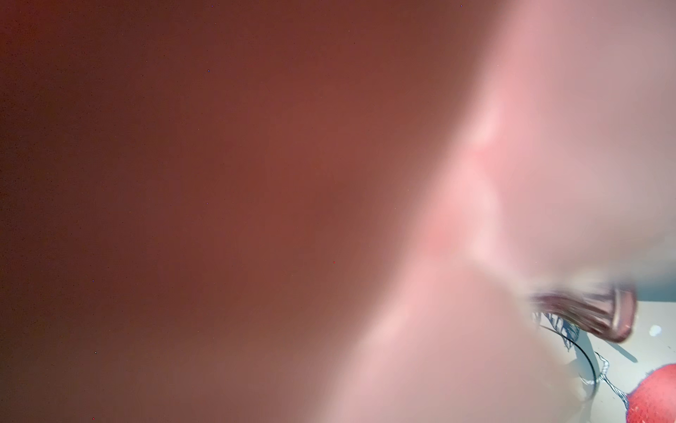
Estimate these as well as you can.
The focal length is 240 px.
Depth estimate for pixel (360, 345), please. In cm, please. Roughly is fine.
11 centimeters or so.
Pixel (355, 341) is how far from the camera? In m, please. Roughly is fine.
Roughly 0.10 meters.
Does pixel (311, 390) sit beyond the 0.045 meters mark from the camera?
Yes
